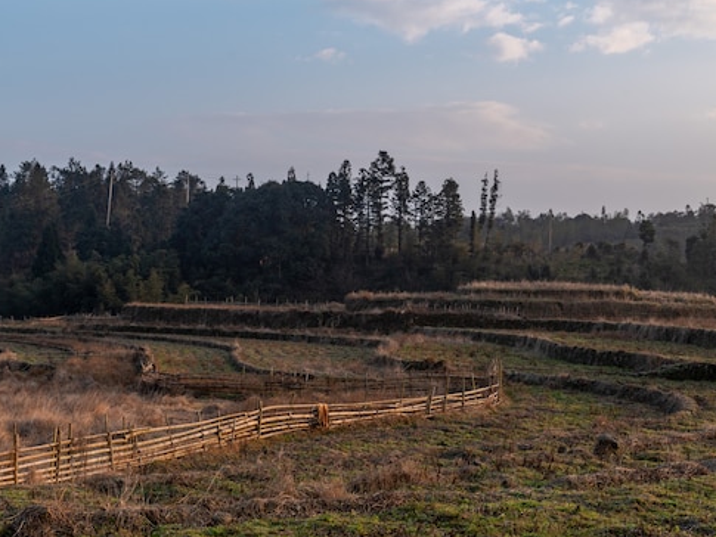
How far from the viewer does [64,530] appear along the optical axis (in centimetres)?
802

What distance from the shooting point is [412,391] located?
2426cm

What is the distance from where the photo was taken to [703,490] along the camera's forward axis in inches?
410

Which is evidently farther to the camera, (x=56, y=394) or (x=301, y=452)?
(x=56, y=394)

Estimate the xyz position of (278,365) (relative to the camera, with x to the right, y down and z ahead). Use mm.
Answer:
(-3107, 3771, 32308)

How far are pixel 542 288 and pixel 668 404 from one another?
32.8 m

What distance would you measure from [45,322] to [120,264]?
19.6 metres

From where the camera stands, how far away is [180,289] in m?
69.9

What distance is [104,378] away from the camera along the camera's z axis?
28740 millimetres

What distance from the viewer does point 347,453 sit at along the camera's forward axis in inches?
617

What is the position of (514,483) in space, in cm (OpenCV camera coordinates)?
(219, 301, 1163)

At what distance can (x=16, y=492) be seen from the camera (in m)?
10.9

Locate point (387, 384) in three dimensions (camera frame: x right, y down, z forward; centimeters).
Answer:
(89, 350, 2503)

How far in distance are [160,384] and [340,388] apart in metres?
6.10

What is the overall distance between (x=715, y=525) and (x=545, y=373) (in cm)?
1939

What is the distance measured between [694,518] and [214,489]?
6.40m

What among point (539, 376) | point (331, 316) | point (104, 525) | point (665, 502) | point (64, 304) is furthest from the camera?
point (64, 304)

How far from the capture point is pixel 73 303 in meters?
70.8

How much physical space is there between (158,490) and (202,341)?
31.1 meters

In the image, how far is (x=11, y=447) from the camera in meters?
14.2

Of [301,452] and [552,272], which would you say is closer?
[301,452]

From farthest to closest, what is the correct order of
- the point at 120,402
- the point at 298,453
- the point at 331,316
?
the point at 331,316 → the point at 120,402 → the point at 298,453

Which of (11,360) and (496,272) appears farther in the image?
(496,272)
